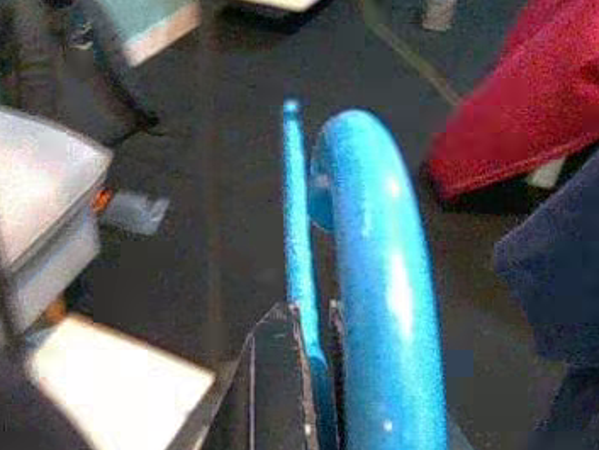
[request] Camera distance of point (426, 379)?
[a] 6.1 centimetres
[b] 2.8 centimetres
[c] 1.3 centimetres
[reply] a
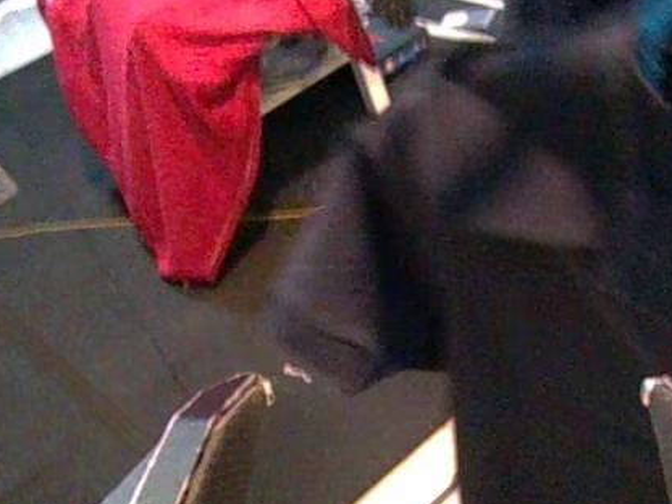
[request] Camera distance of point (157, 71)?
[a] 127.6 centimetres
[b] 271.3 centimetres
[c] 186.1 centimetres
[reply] a
